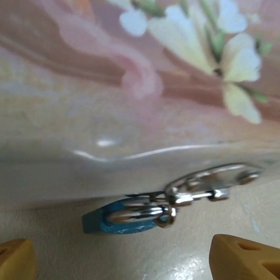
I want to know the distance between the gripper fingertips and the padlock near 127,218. Around 15 millimeters
